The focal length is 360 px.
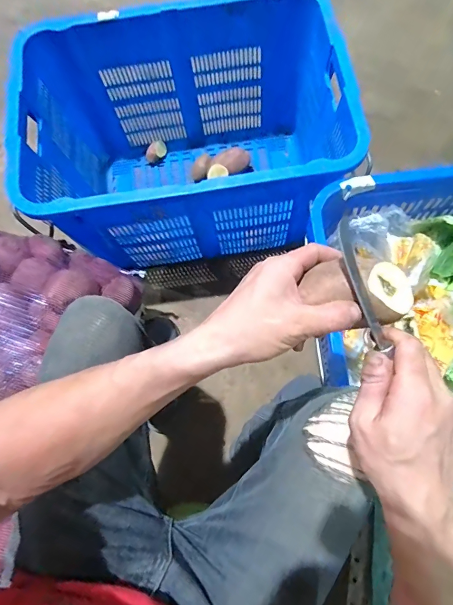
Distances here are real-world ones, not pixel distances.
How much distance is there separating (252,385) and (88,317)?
546 mm

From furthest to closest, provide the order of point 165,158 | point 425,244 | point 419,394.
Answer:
point 165,158, point 425,244, point 419,394

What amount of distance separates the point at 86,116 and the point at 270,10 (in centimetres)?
49.5

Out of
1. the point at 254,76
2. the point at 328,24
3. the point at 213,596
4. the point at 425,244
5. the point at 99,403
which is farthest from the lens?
the point at 254,76

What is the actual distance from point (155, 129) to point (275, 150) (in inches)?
13.87

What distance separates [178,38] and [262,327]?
883 millimetres

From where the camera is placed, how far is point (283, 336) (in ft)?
0.922

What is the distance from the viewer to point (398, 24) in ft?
3.785

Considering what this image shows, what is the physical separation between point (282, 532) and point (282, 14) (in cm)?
98.7

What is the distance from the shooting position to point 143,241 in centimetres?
84.0

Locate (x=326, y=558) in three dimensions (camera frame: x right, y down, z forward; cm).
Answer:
(11.0, 28.1, 37.2)

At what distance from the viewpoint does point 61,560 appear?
16.46 inches

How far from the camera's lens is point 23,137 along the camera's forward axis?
2.422ft

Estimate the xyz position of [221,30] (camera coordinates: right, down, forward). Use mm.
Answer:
(-10, -628, 869)

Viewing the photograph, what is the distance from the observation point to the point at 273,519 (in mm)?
393

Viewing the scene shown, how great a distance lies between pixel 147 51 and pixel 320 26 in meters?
0.399

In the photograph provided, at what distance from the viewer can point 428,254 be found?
656 mm

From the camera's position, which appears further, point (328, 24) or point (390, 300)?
point (328, 24)

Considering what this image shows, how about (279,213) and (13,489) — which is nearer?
(13,489)

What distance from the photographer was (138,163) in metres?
1.103

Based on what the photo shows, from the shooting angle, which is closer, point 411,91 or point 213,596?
point 213,596

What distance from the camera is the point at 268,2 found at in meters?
0.801

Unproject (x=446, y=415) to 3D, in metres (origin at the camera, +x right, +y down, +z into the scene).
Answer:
(0.164, 0.084, 0.254)
